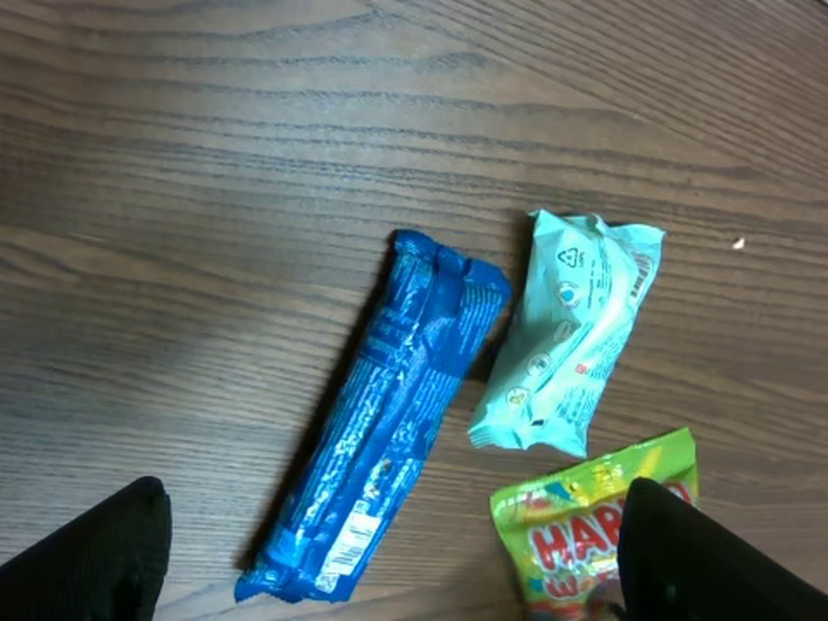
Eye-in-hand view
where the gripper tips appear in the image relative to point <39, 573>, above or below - above
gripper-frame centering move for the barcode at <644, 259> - 0.129 m right, then 0.028 m down
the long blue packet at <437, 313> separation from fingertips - 0.161 m
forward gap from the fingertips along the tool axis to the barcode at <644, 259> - 0.193 m
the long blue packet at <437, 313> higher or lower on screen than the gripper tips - higher
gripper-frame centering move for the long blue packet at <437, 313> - 0.022 m right, then 0.039 m down
